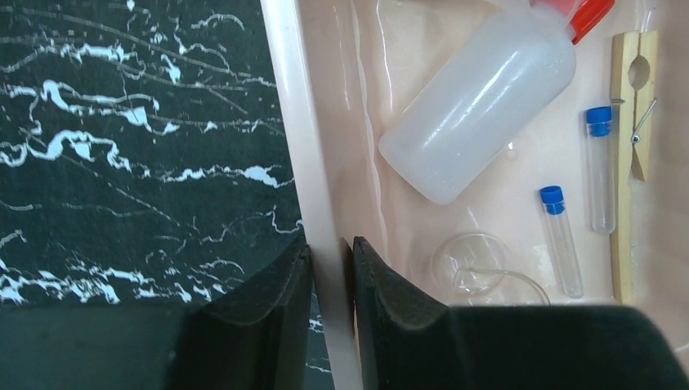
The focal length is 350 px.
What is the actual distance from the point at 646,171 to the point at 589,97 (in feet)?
0.188

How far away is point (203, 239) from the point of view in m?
0.294

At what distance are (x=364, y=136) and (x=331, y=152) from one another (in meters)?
0.100

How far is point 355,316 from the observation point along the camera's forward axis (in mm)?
129

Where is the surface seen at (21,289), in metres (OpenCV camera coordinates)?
(-0.320, 0.094, 0.338)

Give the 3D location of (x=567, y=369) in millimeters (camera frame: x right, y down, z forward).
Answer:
(19, 15, 30)

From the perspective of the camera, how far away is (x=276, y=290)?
0.086 meters

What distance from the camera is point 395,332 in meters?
0.056

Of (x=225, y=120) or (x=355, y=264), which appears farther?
(x=225, y=120)

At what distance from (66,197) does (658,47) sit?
1.454 feet

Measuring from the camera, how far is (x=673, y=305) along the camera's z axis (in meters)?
0.229

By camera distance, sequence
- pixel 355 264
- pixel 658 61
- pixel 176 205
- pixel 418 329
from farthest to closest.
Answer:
pixel 176 205
pixel 658 61
pixel 355 264
pixel 418 329

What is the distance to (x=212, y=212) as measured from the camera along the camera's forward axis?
0.287 meters

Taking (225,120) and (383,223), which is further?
(225,120)

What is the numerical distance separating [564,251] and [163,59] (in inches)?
12.64

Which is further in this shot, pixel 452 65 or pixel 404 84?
pixel 404 84

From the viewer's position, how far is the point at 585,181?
23.4 centimetres

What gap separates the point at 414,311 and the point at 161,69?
27.2cm

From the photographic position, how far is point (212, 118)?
267 mm

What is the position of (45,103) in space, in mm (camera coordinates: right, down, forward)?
(-247, -75, 284)

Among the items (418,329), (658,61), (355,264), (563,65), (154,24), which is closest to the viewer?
(418,329)

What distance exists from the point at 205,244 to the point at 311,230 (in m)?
0.205

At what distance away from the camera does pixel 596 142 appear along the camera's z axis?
228 mm
